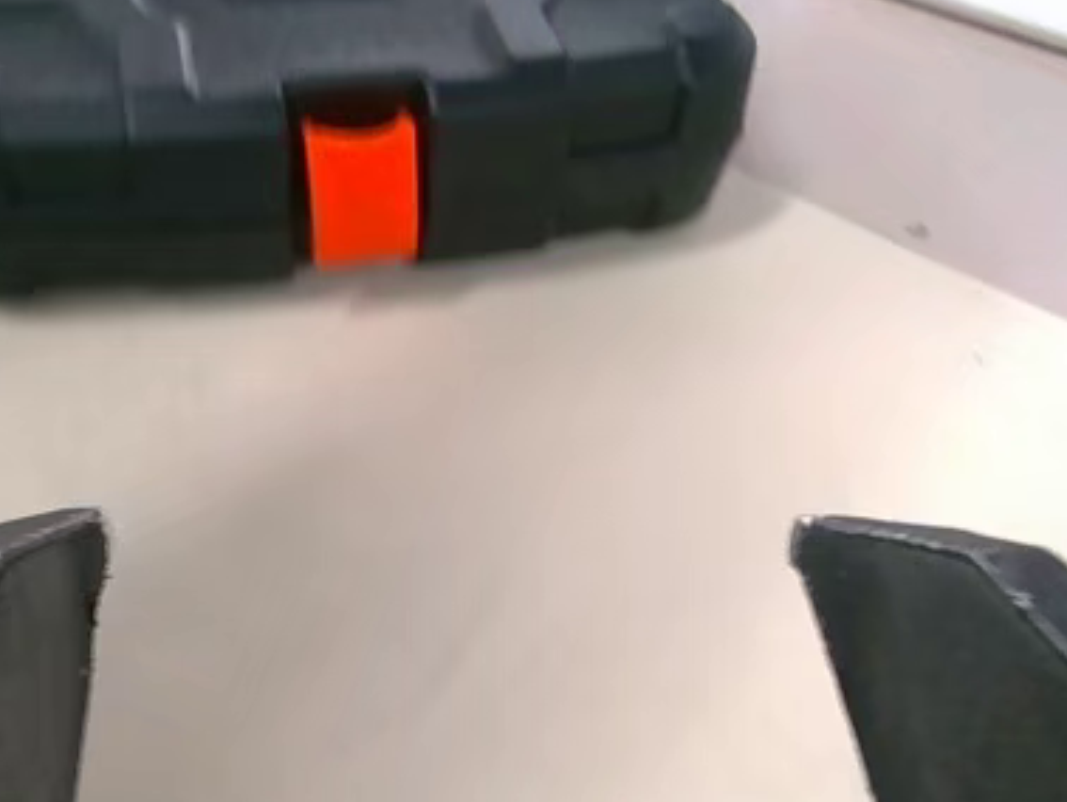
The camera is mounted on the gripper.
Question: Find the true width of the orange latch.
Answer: 3 centimetres

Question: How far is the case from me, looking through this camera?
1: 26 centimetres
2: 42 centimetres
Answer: 1

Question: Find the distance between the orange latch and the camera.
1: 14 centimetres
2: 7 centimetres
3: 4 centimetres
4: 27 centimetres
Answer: 4

